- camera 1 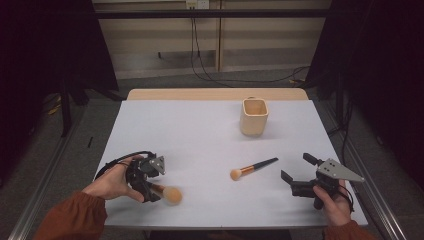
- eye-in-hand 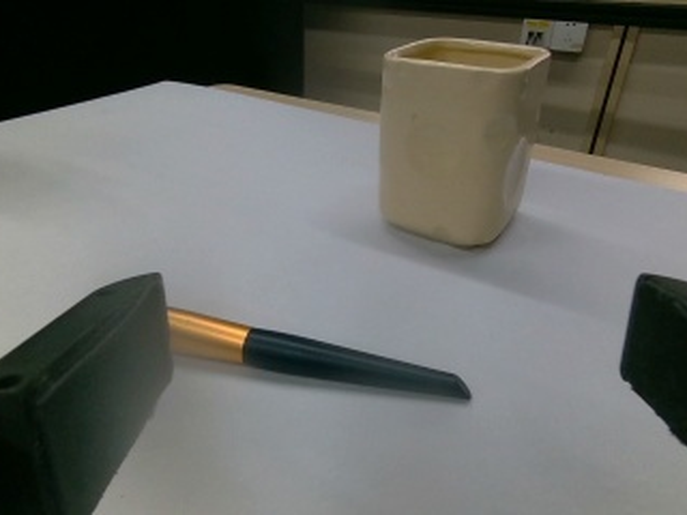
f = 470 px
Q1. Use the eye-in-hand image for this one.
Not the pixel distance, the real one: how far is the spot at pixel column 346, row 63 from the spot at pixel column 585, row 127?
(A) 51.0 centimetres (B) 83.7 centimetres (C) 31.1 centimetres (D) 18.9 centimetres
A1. B

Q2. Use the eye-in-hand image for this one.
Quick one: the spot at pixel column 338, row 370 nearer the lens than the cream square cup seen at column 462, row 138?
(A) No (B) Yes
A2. B

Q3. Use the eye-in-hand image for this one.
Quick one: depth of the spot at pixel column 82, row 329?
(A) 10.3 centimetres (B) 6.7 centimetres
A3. B

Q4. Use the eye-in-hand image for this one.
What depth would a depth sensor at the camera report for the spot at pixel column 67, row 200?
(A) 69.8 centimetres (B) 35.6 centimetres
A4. B

